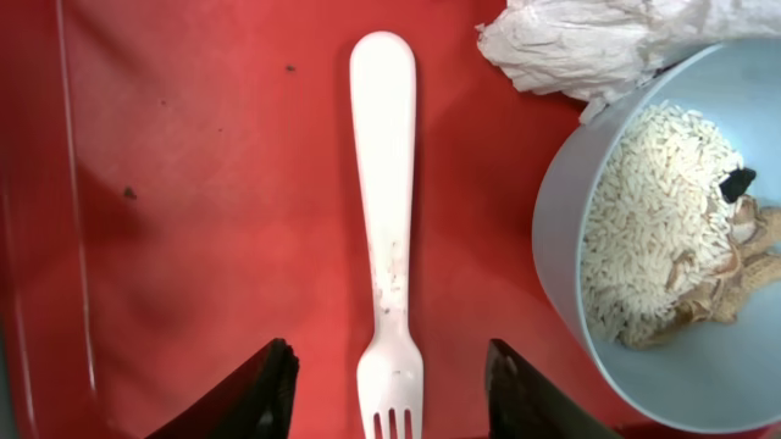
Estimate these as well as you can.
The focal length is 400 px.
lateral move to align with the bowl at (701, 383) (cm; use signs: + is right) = +11
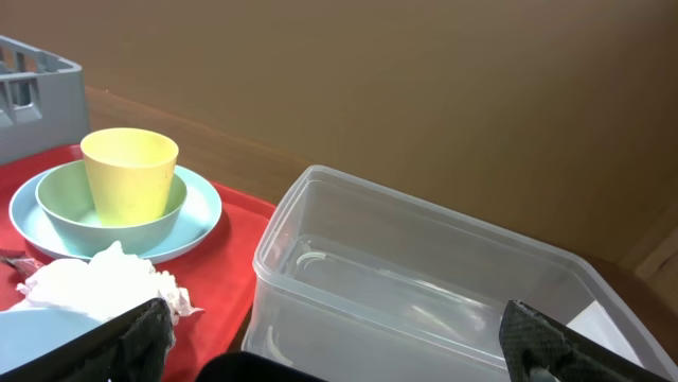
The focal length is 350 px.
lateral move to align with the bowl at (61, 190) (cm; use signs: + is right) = -25
